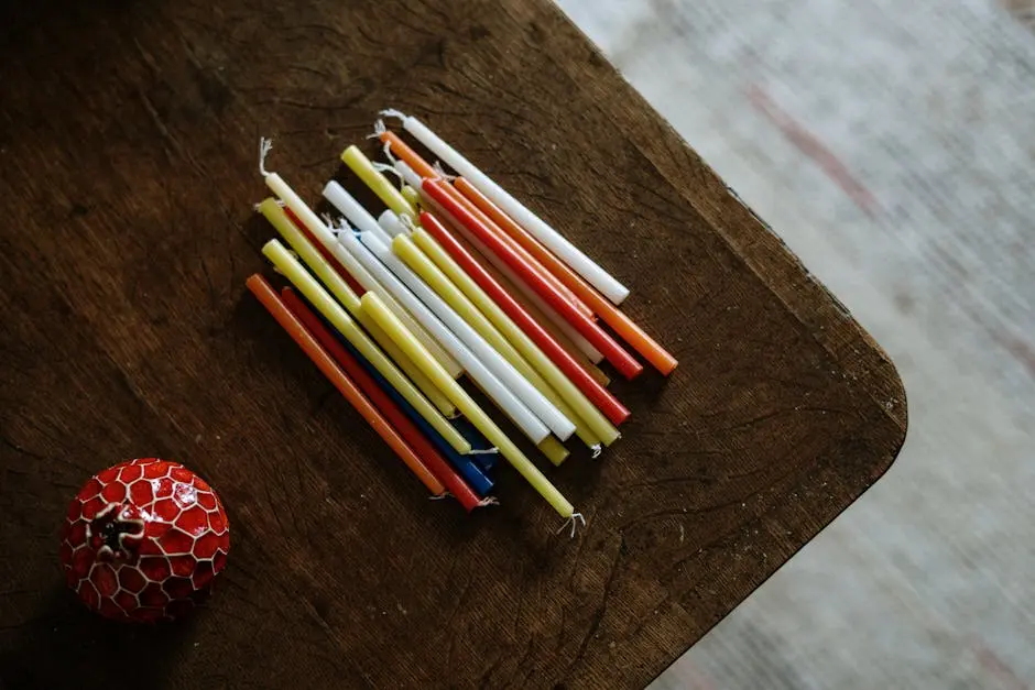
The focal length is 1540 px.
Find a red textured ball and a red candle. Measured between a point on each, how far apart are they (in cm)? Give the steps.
Red textured ball: pixel (144, 541), depth ~ 48.4 cm
Red candle: pixel (341, 381), depth ~ 54.5 cm
Difference in the image plane ~ 7.4 cm
Depth difference = 54.5 - 48.4 = 6.1 cm
Straight-line distance = sqrt(difference in the image plane**2 + depth difference**2) = sqrt(7.4**2 + 6.1**2) = 9.6 cm
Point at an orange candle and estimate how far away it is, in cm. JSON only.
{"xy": [573, 281], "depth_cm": 55.0}
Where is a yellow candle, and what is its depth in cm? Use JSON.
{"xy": [466, 405], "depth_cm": 54.1}
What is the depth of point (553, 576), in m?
0.54
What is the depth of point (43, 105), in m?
0.57
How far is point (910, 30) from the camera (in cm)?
71.3
